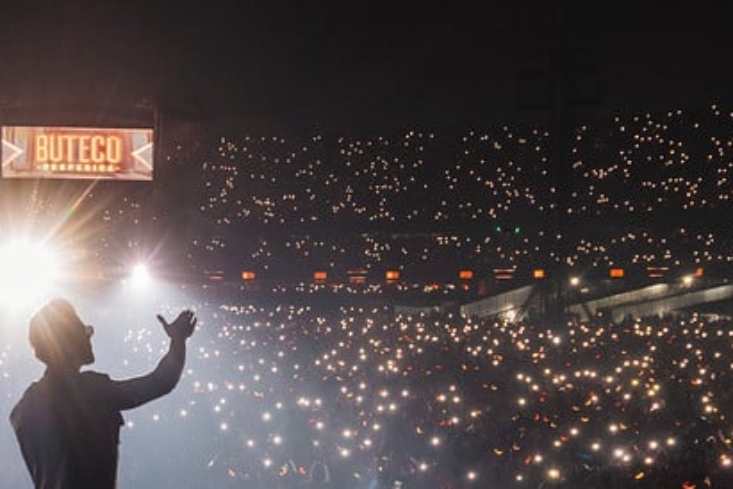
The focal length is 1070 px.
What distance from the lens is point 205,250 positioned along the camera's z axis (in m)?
49.2

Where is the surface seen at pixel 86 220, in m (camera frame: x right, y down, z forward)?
(-5.58, -0.51, 20.99)

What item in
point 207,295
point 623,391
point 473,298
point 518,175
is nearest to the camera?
point 623,391

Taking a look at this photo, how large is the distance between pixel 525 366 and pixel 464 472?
13.3 metres

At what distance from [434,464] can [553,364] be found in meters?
14.5

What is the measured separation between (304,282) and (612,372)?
24.4 meters

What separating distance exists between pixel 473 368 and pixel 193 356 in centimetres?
900

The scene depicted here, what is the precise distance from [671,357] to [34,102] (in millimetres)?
21583

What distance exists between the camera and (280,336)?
31995 mm

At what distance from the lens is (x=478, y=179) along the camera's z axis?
64.7 meters

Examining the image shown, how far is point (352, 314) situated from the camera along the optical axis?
36.9m

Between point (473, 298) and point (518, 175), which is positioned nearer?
point (473, 298)

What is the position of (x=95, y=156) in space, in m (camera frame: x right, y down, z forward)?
(-2.85, -0.94, 11.14)

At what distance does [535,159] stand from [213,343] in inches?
694

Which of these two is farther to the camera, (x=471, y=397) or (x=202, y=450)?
(x=471, y=397)

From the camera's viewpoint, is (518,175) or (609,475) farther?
(518,175)

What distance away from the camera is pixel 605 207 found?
68.5m

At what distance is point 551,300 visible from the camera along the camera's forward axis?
3224 cm

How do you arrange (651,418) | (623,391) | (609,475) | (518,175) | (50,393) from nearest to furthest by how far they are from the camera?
1. (50,393)
2. (609,475)
3. (651,418)
4. (623,391)
5. (518,175)

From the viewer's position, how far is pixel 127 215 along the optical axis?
2246 centimetres

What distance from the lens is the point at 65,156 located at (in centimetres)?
1106

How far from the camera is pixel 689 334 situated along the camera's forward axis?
1254 inches

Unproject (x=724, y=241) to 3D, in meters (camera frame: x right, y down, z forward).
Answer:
(17.31, 0.10, 56.39)
